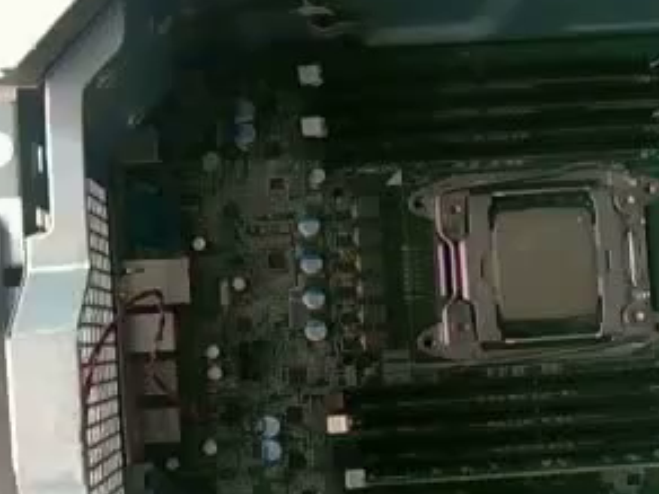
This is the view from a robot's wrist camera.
I'd like the distance from the camera to the surface at [323, 271]. Answer in centimeters.

about 35.6 cm

Which of these is closer to the viewer: the surface at [405, 418] or the surface at [120, 53]?

the surface at [120, 53]

What is the distance between the camera and the CPU socket at [542, 267], in centimeters?

about 35.3 cm

